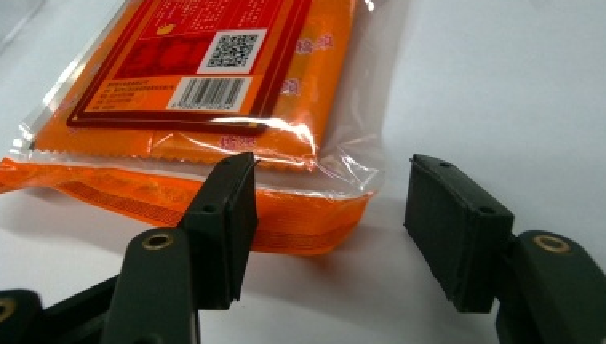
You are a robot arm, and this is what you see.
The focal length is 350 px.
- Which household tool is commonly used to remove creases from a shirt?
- A clothes iron
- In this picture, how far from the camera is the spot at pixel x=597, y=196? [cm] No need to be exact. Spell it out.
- ten centimetres
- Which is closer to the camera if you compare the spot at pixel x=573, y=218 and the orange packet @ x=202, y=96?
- the spot at pixel x=573, y=218
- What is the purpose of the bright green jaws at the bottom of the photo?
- The jaws at the bottom of the photo are black rather than green, and they appear to be for gripping objects.
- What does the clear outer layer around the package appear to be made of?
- Transparent plastic film
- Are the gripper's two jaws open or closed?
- Open, with a gap between them
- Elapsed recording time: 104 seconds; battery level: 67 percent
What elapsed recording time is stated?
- The stated elapsed recording time is 104 seconds.
